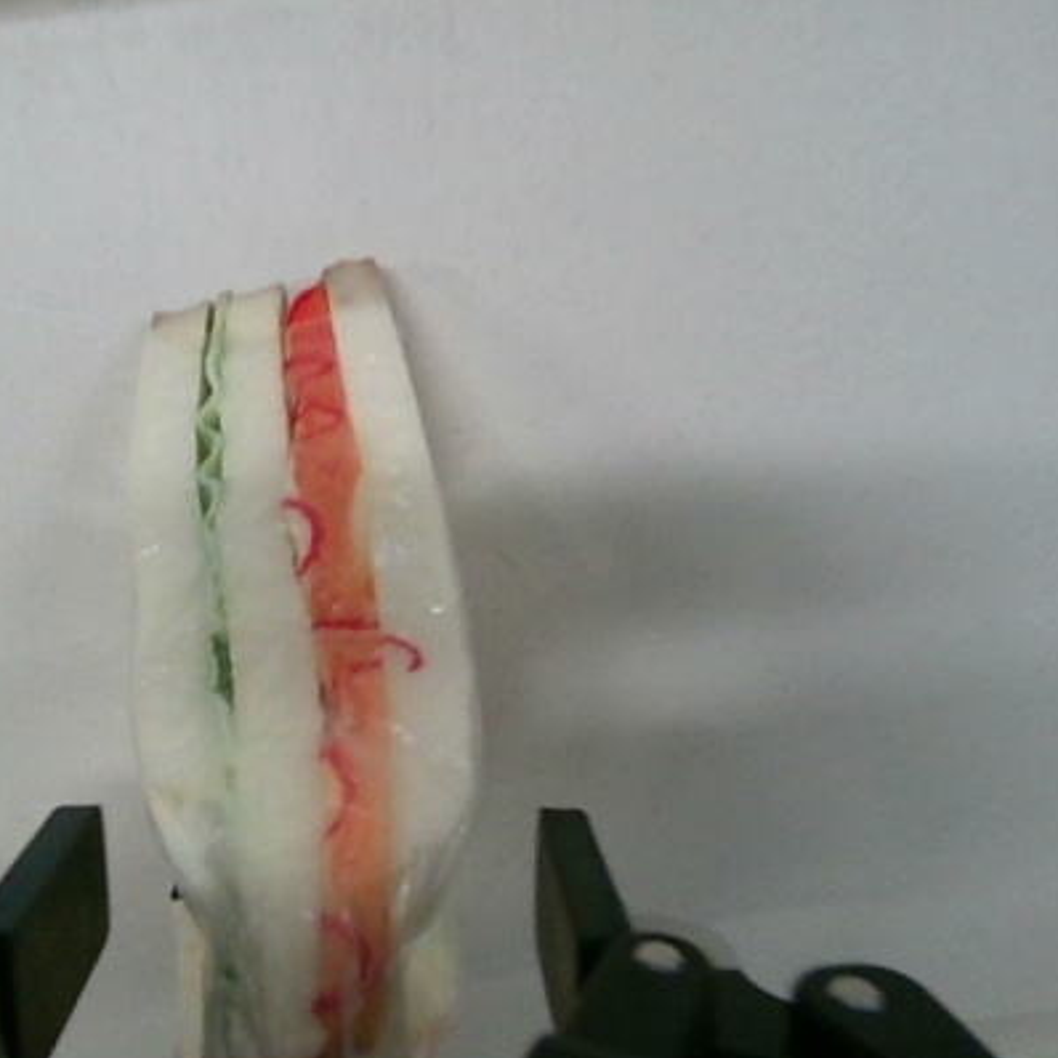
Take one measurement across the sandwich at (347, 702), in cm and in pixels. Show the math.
True size ≈ 4.7 cm
Edge pixels: (137, 729), (477, 686)
Apparent size = sqrt((477 - 137)^2 + (729 - 686)^2) = 343 px
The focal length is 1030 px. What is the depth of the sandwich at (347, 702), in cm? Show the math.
Depth = focal length * true size / apparent size = 1030 * 4.7 / 343 = 14.1 cm
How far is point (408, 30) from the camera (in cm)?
20.0
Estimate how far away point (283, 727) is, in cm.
13.6
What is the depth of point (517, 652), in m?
0.22
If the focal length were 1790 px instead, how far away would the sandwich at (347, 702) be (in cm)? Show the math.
Depth = focal length * true size / apparent size = 1790 * 4.7 / 343 = 24.5 cm
